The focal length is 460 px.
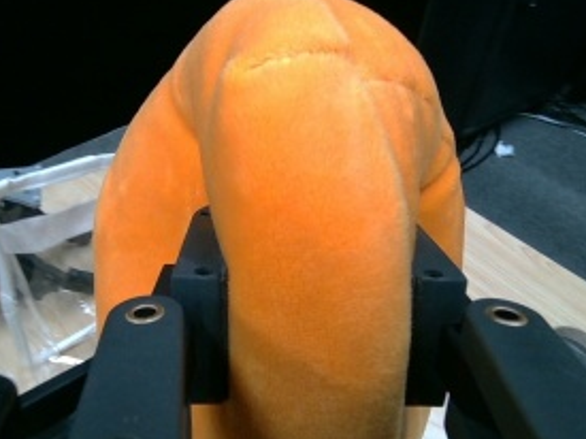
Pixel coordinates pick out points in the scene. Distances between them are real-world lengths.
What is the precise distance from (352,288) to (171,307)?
1.12 inches

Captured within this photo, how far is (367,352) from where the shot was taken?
7.1cm

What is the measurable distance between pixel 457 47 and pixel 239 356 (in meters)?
1.557

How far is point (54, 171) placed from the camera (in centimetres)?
29.7

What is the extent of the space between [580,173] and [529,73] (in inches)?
15.07

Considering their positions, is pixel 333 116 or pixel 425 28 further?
pixel 425 28

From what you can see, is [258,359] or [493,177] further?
[493,177]

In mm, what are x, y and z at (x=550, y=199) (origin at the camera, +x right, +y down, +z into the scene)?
(820, -64, 1532)

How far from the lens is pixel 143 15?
1129 mm

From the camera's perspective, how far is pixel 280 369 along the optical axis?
7.2 centimetres

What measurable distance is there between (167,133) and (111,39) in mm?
1161

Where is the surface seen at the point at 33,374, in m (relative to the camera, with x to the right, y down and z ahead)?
(-0.232, 0.138, 0.395)

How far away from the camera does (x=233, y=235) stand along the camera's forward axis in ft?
0.244

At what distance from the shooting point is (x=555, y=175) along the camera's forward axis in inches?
63.52

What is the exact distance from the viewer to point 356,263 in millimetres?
69

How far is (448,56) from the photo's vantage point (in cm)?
147.7

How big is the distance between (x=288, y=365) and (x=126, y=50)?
4.084 ft

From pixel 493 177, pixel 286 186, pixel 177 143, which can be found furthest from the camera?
pixel 493 177

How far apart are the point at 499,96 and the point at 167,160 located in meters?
1.724

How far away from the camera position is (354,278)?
6.9cm

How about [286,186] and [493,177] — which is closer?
[286,186]

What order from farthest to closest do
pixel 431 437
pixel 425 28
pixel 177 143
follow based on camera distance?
pixel 425 28, pixel 431 437, pixel 177 143

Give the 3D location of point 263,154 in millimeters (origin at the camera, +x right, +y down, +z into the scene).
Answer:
(-5, -10, 69)
